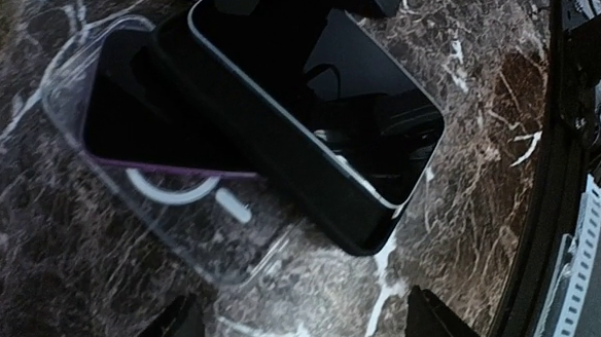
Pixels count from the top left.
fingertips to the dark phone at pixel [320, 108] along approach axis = 93mm
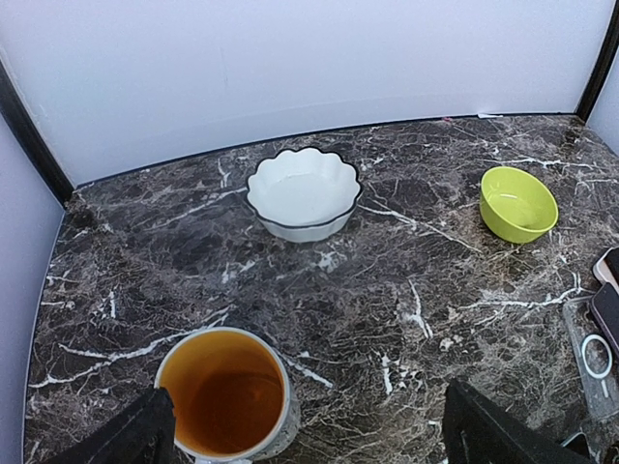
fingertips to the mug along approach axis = 114mm
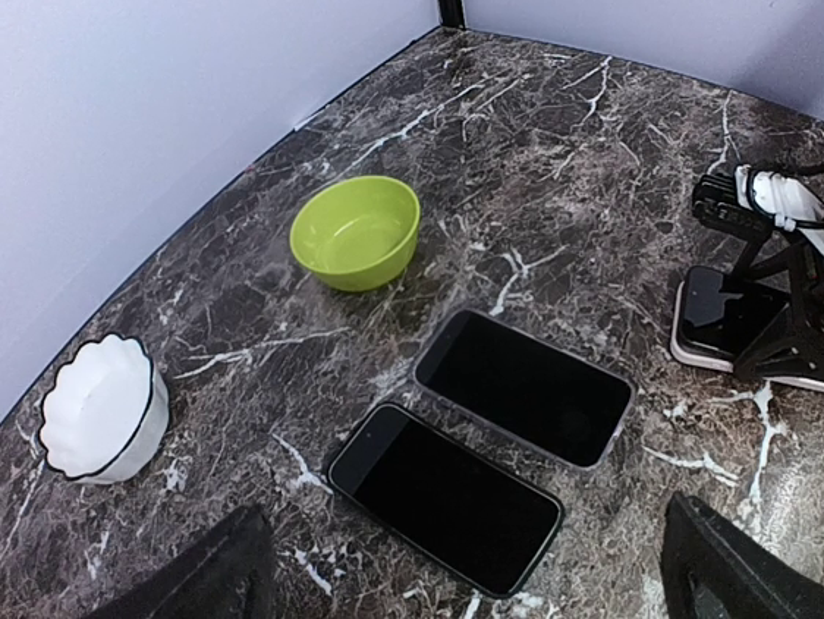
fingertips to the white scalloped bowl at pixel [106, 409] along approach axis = 219mm
